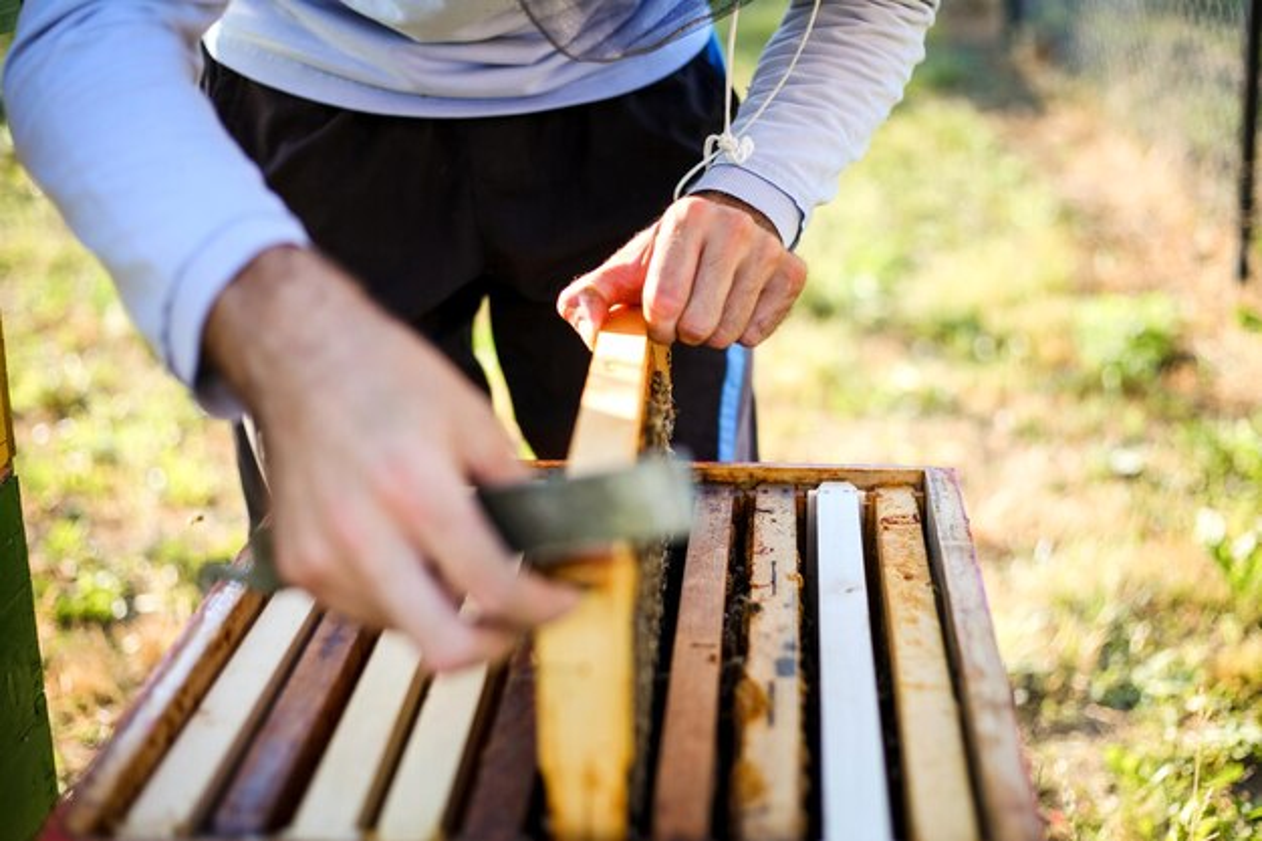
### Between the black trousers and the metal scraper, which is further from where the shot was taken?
the black trousers

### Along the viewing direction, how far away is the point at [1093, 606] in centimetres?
187.6 centimetres

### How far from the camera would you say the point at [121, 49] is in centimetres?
96.2 centimetres

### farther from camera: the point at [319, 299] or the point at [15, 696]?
the point at [15, 696]

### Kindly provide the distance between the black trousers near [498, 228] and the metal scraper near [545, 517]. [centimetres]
62.8 centimetres

